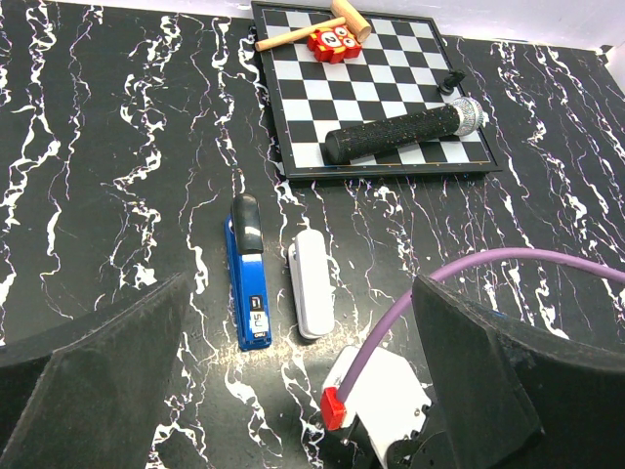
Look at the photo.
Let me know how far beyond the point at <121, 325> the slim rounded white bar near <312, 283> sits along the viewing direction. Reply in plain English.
Relative to the camera, the slim rounded white bar near <312, 283> is deeper than the point at <121, 325> by 27.9 centimetres.
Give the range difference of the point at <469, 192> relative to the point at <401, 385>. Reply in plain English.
Compared with the point at <401, 385>, the point at <469, 192> is farther from the lens by 25.4 centimetres.
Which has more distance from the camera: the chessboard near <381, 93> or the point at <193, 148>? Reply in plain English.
Of the two, the point at <193, 148> and the chessboard near <381, 93>, the farther is the chessboard near <381, 93>.
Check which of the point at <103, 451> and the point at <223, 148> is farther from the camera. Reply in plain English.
Between the point at <103, 451> and the point at <223, 148>, the one lying at greater depth is the point at <223, 148>.
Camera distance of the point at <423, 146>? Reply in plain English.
Relative to the camera, the point at <423, 146> sits at a depth of 52.1 centimetres.
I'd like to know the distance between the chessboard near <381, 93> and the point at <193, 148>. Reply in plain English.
The Euclidean distance from the chessboard near <381, 93> to the point at <193, 148> measures 27.6 centimetres.
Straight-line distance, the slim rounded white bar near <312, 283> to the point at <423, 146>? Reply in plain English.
The distance from the slim rounded white bar near <312, 283> to the point at <423, 146> is 27.2 centimetres.
